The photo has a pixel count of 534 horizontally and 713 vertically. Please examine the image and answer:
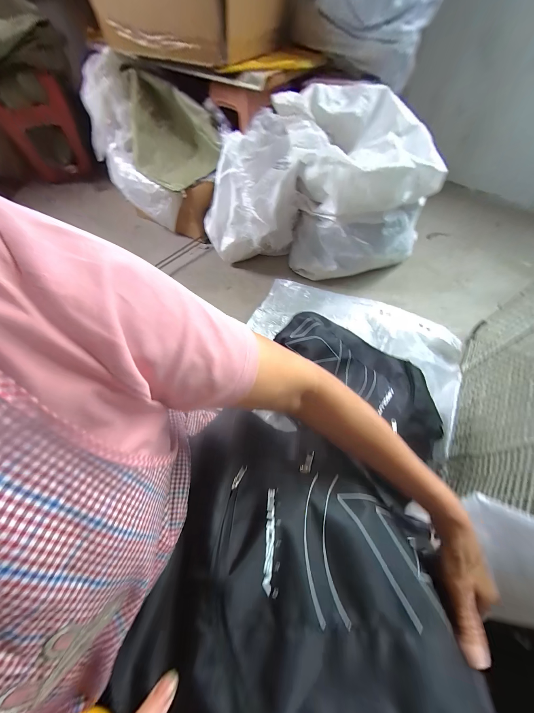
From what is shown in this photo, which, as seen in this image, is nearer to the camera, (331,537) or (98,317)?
(98,317)

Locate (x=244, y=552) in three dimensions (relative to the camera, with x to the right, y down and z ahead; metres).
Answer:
(-0.023, 0.199, 0.250)

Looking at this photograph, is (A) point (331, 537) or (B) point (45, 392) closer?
(B) point (45, 392)

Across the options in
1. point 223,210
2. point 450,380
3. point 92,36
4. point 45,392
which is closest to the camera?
point 45,392

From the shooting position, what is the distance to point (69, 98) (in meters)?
1.162

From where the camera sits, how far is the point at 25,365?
117 mm

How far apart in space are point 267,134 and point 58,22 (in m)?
1.139

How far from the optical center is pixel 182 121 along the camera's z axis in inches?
42.74

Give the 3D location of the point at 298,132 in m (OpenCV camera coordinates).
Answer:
(0.116, -0.816, 0.897)

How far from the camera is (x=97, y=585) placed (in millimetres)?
163

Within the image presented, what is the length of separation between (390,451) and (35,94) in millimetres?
1955

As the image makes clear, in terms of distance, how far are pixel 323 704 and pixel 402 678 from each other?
0.070 metres

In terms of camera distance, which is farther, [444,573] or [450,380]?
[450,380]

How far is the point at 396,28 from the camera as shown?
818mm

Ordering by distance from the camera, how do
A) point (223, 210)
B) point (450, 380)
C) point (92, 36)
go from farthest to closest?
point (92, 36) > point (223, 210) > point (450, 380)

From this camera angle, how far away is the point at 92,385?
0.451ft

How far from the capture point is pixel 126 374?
143mm

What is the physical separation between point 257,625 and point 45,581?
19.2 centimetres

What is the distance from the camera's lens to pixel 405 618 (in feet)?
0.760

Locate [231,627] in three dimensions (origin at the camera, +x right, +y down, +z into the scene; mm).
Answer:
(-33, 247, 224)

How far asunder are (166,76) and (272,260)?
2.766 feet

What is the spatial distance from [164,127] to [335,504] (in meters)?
1.522

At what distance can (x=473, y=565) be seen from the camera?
0.853 feet
